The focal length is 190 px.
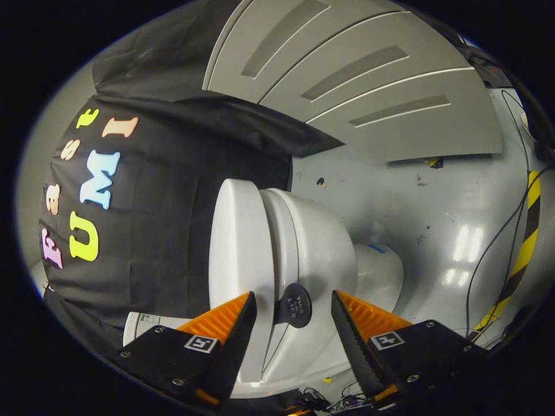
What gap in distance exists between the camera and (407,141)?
293 mm

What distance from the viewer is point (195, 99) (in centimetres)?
76.7

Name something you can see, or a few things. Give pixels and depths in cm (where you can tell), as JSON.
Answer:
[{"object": "black disc", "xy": [293, 305]}, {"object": "white container", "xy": [151, 324]}, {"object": "toilet", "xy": [313, 248], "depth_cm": 17.4}]

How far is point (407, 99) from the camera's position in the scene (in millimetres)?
170

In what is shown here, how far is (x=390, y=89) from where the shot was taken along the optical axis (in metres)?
0.17

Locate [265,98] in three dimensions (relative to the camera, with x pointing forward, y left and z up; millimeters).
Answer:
(278, 27, 219)

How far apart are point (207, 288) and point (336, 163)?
1008 millimetres

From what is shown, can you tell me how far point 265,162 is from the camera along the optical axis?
1.11m

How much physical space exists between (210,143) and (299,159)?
1.748ft

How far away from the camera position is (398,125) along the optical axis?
0.25 metres

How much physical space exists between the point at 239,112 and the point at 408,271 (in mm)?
1058

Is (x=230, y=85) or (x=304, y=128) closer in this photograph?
(x=230, y=85)

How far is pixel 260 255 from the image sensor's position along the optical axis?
15.7 centimetres

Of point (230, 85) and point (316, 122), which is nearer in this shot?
point (230, 85)

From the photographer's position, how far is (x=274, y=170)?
3.721 feet

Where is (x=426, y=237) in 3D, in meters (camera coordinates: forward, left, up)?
(0.324, -0.333, -0.072)

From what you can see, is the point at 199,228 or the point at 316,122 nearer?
the point at 316,122

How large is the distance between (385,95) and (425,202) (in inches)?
12.14
